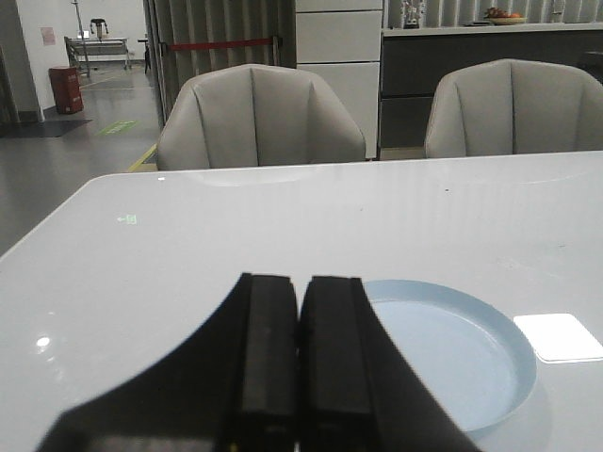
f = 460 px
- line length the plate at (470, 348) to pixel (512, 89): 34 inches.
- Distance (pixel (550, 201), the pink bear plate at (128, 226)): Not visible.
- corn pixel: Not visible.
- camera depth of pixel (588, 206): 26 inches.
